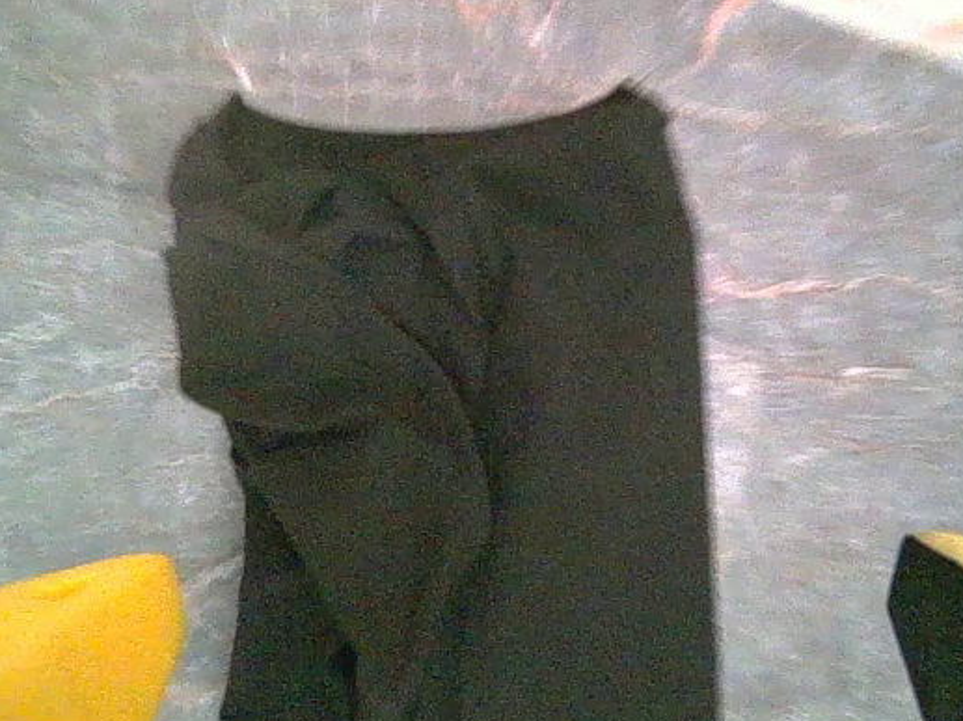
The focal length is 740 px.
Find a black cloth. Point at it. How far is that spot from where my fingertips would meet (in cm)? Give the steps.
Where the fingertips would meet: pixel (532, 571), depth ≈ 9.4 cm
Black cloth: pixel (440, 326), depth ≈ 24.2 cm
Forward = object depth - fingertip depth = 24.2 - 9.4 = 14.8 cm
Right of the fingertips ≈ -2.9 cm
Down from the fingertips ≈ -2.6 cm
Total distance = √(forward² + right² + down²) = √(14.8² + (-2.9)² + (-2.6)²) = 15.3 cm
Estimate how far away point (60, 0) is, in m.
0.239
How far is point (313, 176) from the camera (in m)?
0.231
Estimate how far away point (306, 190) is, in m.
0.227
